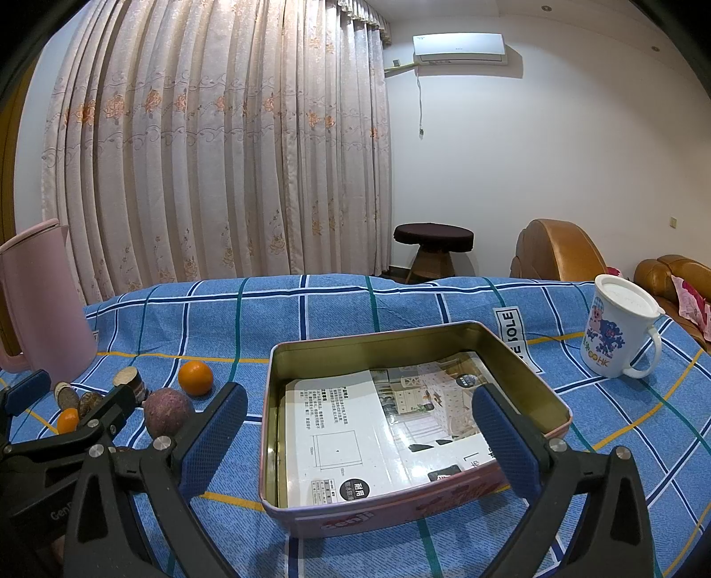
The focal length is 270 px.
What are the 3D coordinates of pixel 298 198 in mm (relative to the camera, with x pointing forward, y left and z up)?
(1374, 324, 581)

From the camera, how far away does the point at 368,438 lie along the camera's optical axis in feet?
0.62

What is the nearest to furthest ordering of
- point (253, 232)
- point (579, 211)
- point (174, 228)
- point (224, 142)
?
1. point (174, 228)
2. point (224, 142)
3. point (253, 232)
4. point (579, 211)

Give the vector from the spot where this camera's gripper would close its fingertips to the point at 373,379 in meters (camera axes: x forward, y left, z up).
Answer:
(0.119, -0.013, -0.032)

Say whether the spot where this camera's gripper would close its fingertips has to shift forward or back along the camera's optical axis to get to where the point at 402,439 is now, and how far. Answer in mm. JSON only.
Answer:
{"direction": "forward", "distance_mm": 57}

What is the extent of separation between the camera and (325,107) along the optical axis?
1392 millimetres

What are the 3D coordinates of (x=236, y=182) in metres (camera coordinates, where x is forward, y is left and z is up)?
(1.057, 0.550, 0.563)

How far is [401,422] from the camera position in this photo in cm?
20.2

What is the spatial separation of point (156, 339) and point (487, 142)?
2.48 meters

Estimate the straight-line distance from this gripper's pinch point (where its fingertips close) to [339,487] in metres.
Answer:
0.09

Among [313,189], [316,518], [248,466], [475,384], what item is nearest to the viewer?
[316,518]

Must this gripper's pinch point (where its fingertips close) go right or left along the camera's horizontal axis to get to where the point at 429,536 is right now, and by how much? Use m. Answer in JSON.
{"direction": "right", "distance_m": 0.041}

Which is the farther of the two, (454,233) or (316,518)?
(454,233)

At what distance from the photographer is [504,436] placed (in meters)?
0.08

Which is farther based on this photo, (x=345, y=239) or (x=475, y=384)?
(x=345, y=239)

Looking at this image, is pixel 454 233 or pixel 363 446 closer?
pixel 363 446

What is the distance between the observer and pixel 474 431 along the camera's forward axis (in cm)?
18.5

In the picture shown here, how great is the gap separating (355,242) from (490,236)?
118.8 centimetres

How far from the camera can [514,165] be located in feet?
5.84

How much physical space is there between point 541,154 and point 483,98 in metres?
0.68

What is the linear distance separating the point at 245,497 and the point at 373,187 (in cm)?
223.9

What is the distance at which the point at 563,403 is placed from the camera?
14.0cm

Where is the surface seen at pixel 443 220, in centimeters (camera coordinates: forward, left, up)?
(228.5, -76.7, 76.8)

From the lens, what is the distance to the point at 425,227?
2.02 meters

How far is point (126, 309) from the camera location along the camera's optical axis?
295 millimetres

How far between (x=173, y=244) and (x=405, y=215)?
6.634ft

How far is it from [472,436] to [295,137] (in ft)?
4.98
